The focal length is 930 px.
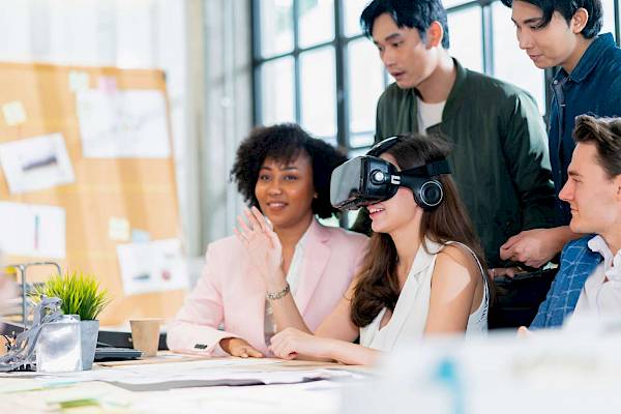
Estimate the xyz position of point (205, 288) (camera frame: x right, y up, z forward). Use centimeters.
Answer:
(-36, -28, 316)

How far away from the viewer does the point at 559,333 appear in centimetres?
73

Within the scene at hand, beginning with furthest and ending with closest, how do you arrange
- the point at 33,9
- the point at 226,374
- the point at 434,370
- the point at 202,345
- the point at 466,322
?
1. the point at 33,9
2. the point at 202,345
3. the point at 466,322
4. the point at 226,374
5. the point at 434,370

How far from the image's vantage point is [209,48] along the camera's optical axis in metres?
6.22

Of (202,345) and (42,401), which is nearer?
(42,401)

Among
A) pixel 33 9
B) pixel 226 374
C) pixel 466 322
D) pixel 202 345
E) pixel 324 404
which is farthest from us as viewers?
pixel 33 9

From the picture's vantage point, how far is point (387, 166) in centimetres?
249

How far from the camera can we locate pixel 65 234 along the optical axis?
5.28m

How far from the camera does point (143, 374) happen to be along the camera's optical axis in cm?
203

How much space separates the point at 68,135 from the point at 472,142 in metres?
3.04

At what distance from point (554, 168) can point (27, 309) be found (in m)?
1.71

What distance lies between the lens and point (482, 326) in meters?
2.49

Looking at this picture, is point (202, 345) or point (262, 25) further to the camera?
point (262, 25)

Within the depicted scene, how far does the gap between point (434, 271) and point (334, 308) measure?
1.55 feet

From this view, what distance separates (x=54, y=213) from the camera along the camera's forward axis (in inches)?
207

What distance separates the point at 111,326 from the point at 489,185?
116 inches

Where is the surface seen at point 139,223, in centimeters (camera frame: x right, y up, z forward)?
(-103, -10, 554)

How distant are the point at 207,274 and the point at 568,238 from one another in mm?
1238

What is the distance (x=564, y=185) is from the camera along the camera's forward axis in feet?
8.20

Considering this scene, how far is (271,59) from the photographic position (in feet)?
20.0

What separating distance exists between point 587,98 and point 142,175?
350 centimetres

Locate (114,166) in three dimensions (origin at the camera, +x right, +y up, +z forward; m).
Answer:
(-1.17, 0.24, 5.54)

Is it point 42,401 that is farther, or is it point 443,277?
point 443,277
